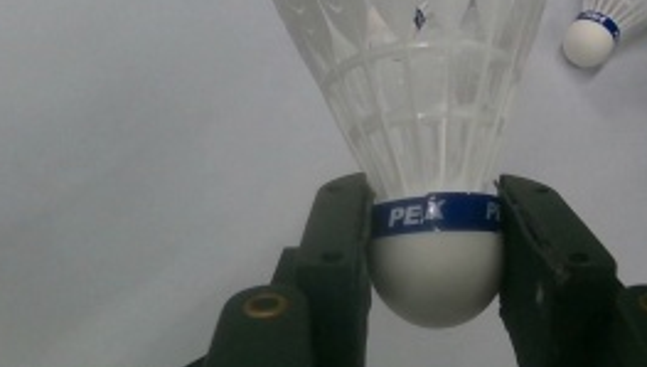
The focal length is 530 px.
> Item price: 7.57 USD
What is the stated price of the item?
7.57 USD
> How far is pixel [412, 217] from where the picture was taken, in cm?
8.0
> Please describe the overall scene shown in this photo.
A dark gripper holds a shuttlecock with a white rounded base between its two jaws. Another shuttlecock is partly visible in the upper right corner. The background is a plain, pale grey surface.
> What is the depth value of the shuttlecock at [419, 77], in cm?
7.7
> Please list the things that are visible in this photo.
Two shuttlecocks and gripper jaws.
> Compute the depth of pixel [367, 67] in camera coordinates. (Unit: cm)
7.8
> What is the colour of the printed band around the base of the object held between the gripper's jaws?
The band is blue.
